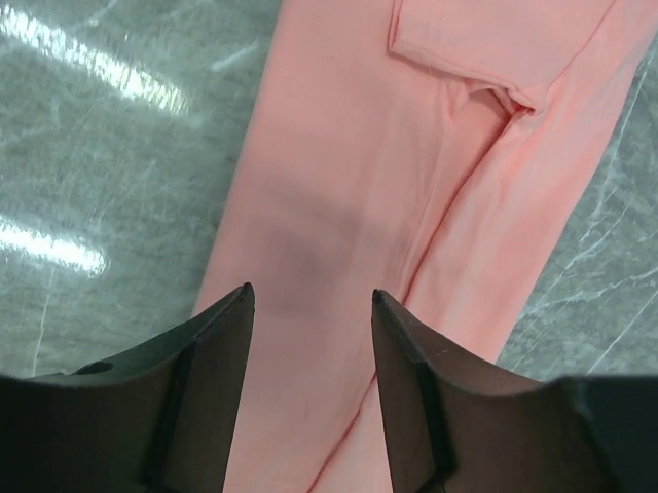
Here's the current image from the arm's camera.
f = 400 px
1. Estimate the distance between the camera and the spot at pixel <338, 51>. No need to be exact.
21 cm
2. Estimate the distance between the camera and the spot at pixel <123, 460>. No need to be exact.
6 cm
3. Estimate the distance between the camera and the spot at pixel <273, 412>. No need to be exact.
24 cm
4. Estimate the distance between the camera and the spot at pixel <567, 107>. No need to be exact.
27 cm
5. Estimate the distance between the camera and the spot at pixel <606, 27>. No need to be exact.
26 cm
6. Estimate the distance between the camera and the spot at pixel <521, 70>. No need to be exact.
25 cm
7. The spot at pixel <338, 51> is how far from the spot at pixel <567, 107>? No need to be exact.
17 cm
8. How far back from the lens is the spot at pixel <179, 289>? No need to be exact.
21 cm
